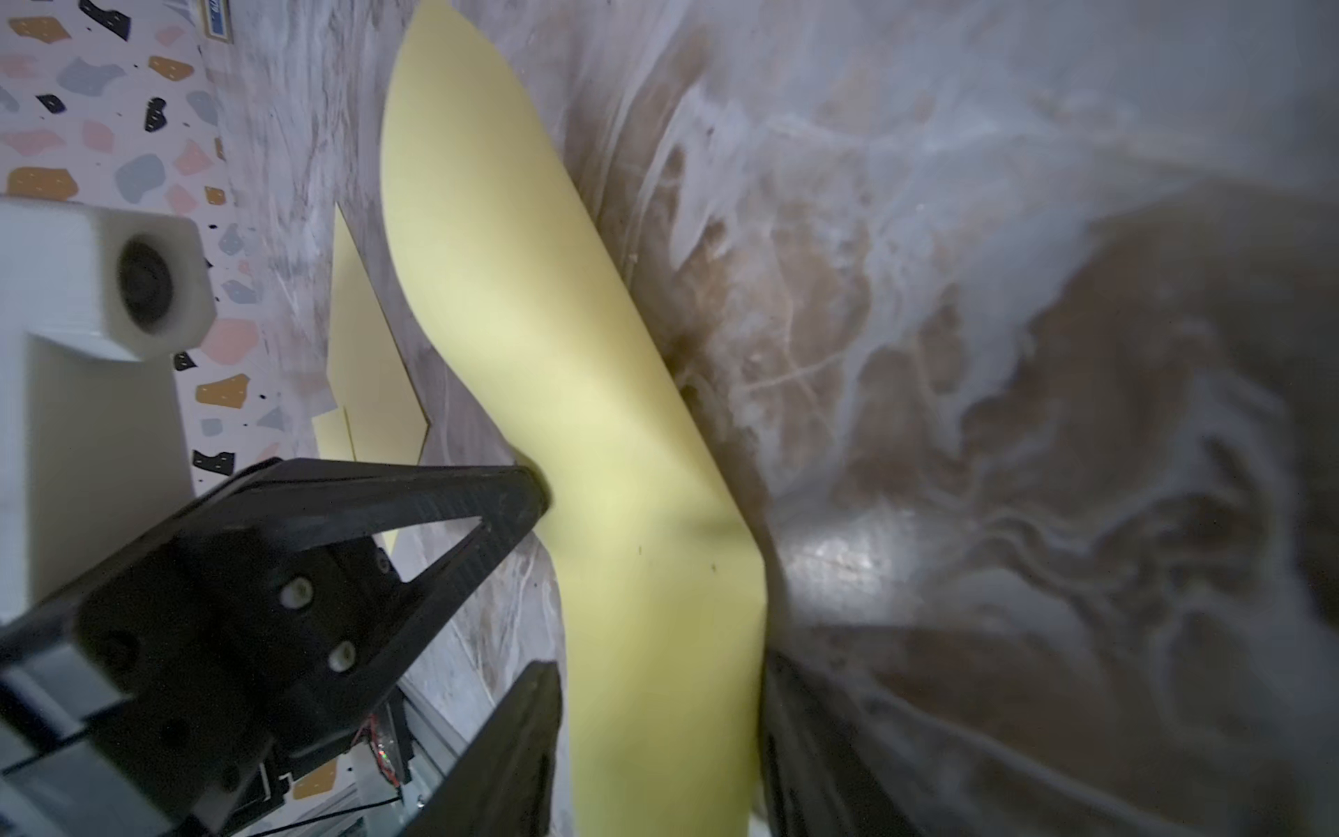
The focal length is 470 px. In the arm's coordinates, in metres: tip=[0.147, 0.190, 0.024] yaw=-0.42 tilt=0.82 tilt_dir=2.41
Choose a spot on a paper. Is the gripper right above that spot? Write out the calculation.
Paper: pixel (509, 277)
Spot straight below the gripper: (716, 642)
Gap right in the image ≈ -0.035 m
Gap up in the image ≈ 0.074 m
Image right, in the arm's axes = (cos(yaw), sin(yaw)) = (cos(-0.42), sin(-0.42)) = (0.913, -0.408)
Image up, in the arm's axes = (-sin(yaw), cos(yaw)) = (0.408, 0.913)
Move = gap right · image right + gap up · image up = -0.035 · (0.913, -0.408) + 0.074 · (0.408, 0.913) = (-0.002, 0.082) m
Target = tip + move = (0.147, 0.190) + (-0.002, 0.082) = (0.145, 0.272) m
Length of the move = √((-0.002)² + 0.082²) = 0.082 m
Lined up (within 0.02 m)? 0.082 ≥ 0.02, so no
